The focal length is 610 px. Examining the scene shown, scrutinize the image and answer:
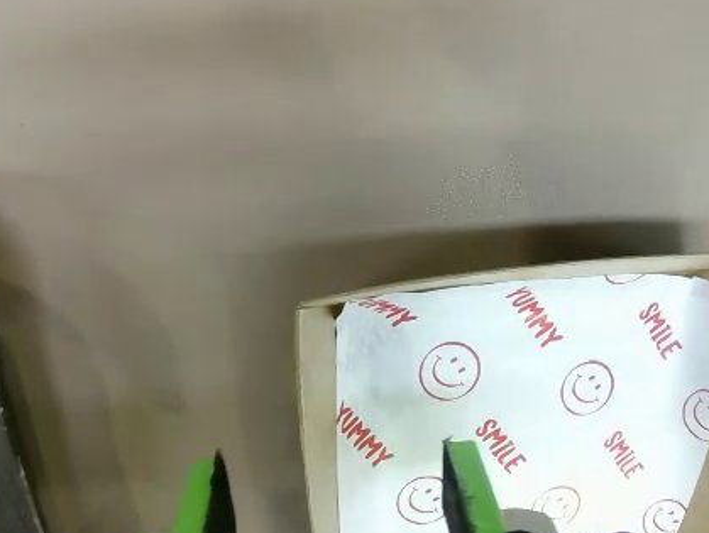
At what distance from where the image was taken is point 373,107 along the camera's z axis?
0.163 m

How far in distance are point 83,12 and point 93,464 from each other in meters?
0.137

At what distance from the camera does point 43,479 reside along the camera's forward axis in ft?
0.576

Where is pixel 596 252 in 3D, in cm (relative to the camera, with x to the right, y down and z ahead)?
(7.3, -0.4, 17.5)

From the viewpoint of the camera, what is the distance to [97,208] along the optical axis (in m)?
0.162

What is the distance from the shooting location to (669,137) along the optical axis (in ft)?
0.560

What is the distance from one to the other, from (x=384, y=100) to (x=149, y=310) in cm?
8.8

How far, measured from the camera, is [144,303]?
168 millimetres

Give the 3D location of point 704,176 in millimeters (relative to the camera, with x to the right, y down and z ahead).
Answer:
(112, -29, 174)

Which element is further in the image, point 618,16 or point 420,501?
point 420,501

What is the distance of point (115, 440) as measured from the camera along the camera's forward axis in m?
0.175

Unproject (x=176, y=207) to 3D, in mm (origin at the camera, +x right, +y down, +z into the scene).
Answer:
(-49, -17, 164)

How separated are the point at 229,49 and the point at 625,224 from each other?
4.96 inches

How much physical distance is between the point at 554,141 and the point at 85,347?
0.150m

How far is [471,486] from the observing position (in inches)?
4.70

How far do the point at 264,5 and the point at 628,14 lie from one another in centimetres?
10.8

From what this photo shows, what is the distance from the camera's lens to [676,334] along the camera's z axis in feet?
0.594

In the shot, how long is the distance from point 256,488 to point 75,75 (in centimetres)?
13.5

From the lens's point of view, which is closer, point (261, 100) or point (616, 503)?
point (261, 100)

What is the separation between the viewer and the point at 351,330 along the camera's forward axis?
17.2 centimetres

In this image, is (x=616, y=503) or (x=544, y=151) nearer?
(x=544, y=151)
